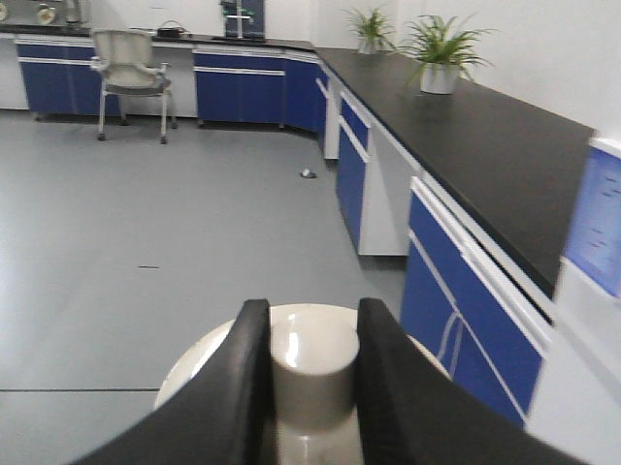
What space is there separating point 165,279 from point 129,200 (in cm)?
97.4

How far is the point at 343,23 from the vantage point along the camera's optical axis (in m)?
4.213

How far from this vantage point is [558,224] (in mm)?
843

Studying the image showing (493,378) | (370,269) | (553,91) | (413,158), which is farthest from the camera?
(370,269)

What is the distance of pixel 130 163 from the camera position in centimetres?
344.5

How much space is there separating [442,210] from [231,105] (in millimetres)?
3622

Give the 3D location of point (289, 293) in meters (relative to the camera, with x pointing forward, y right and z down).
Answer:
(1.977, -0.080, 0.315)

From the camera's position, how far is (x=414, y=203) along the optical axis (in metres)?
1.272

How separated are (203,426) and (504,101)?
2.155 m

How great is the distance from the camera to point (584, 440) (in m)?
0.422

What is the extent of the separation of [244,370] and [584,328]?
42.0 centimetres

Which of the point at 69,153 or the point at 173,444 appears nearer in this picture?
the point at 173,444

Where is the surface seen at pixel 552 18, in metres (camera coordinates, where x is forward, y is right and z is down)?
(1.899, 0.956, -0.780)

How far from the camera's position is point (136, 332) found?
1.713 metres

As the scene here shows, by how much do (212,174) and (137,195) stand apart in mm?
569

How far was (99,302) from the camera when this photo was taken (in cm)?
187.2

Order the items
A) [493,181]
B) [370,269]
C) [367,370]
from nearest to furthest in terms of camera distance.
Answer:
[367,370] → [493,181] → [370,269]

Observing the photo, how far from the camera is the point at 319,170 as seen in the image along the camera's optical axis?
347.6 centimetres

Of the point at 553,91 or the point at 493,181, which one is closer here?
the point at 493,181

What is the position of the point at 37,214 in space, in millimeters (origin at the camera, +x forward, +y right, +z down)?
(2596, -1453, -13)

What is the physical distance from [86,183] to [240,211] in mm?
1072

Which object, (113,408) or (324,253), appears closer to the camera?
(113,408)

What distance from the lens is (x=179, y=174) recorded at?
327.3cm
